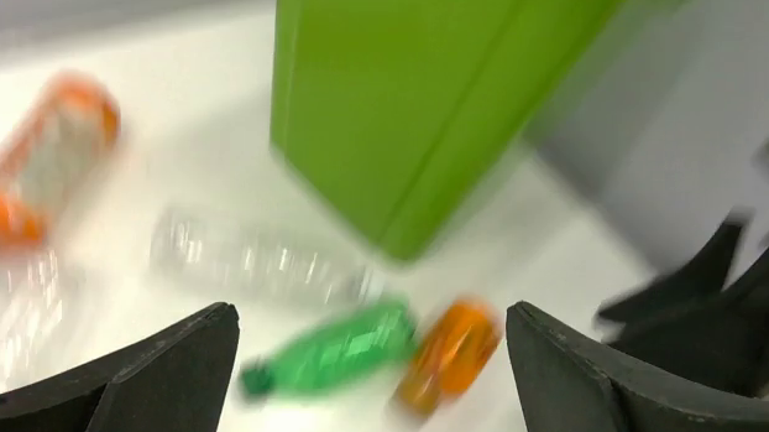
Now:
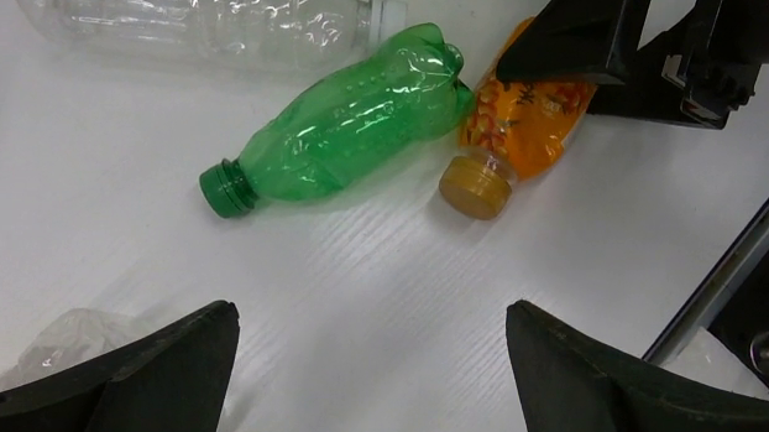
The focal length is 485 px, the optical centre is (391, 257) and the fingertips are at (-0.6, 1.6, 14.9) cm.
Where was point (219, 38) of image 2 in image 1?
[263, 283]
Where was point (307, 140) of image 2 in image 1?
[313, 358]
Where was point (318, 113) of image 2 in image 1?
[322, 341]
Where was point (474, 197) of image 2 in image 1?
[415, 405]
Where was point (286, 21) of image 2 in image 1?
[307, 279]
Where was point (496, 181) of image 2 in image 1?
[430, 398]
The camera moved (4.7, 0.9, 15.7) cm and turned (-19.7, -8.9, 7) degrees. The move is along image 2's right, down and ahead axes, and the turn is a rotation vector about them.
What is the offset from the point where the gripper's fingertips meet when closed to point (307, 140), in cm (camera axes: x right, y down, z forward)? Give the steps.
Same point in image 1: (313, 358)
Lens distortion: small
Corrected for the turn = (313, 358) rotated by (19.7, 8.9, -7) degrees = (392, 193)
Disparity in x = 392 − 307 = 85 px
Pixels from centre = 392 − 391 = 1 px
Depth = (focal length × move right − pixels from centre × move ahead) ÷ disparity = (485 × 4.7 − 1 × 15.7) ÷ 85 = (2279.5 − 15.7) ÷ 85 = 2263.8 ÷ 85 = 26.6 cm
Right of the camera = (x − centre x) × depth ÷ focal length = (307 − 391) × 26.6 ÷ 485 = -4.6 cm
Down from the camera = (y − centre y) × depth ÷ focal length = (140 − 257) × 26.6 ÷ 485 = -6.4 cm
Offset = (right, down, depth) − fingertips = (-4.6, -6.4, 26.6) − (-0.6, 1.6, 14.9) = (-4.0, -8.0, 11.7) cm
Between the fingers? no
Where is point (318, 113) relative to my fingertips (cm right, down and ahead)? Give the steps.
Same point in image 1: (322, 341)
Lens distortion: small
Corrected for the turn = (322, 341) rotated by (19.7, 8.9, -7) degrees = (399, 176)
Disparity in x = 399 − 318 = 81 px
Pixels from centre = 399 − 391 = 8 px
Depth = (focal length × move right − pixels from centre × move ahead) ÷ disparity = (485 × 4.7 − 8 × 15.7) ÷ 81 = (2279.5 − 125.6) ÷ 81 = 2153.9 ÷ 81 = 26.6 cm
Right of the camera = (x − centre x) × depth ÷ focal length = (318 − 391) × 26.6 ÷ 485 = -4.0 cm
Down from the camera = (y − centre y) × depth ÷ focal length = (113 − 257) × 26.6 ÷ 485 = -7.9 cm
Offset = (right, down, depth) − fingertips = (-4.0, -7.9, 26.6) − (-0.6, 1.6, 14.9) = (-3.4, -9.5, 11.7) cm
Between the fingers? no
